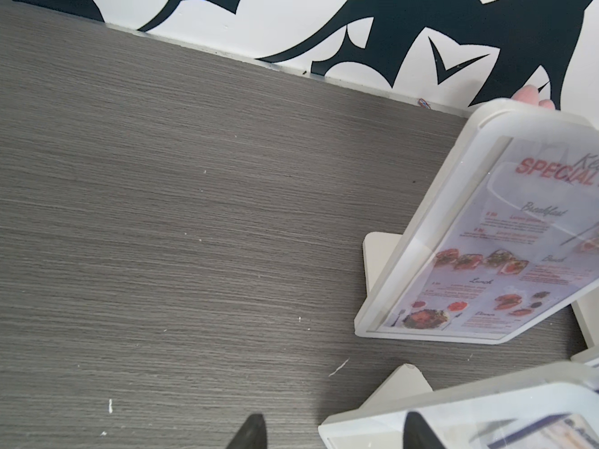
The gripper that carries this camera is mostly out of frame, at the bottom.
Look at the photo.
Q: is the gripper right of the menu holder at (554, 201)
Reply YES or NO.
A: NO
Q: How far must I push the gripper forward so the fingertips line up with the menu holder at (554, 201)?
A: Estimated 97 mm.
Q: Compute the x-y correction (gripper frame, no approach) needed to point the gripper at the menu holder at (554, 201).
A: You'd move 122 mm right and 40 mm up.
